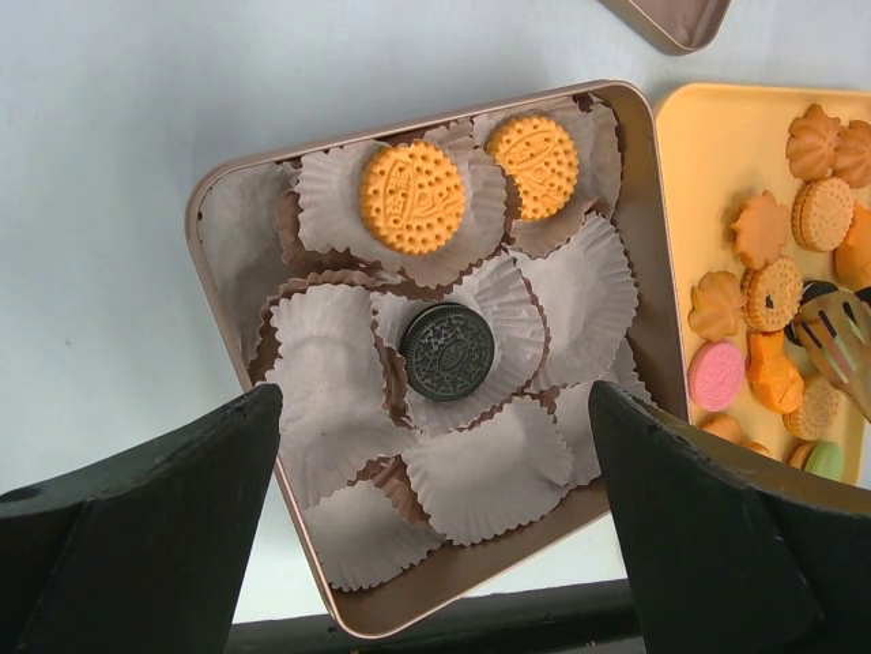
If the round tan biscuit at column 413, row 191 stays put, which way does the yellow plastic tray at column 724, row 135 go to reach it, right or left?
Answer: left
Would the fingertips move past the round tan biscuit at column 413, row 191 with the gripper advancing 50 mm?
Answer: no
